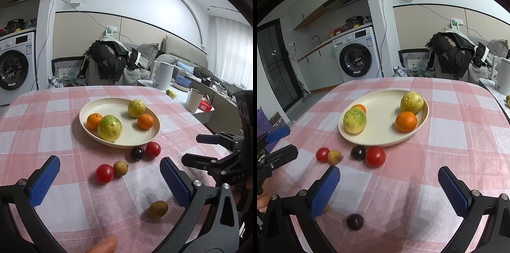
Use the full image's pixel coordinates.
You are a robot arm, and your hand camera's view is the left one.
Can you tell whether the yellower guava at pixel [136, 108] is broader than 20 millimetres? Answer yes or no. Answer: yes
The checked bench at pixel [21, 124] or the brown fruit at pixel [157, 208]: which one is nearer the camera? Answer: brown fruit
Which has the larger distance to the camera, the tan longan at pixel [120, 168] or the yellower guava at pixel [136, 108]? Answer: yellower guava
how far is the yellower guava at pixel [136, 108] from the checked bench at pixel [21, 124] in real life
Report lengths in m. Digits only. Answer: 0.304
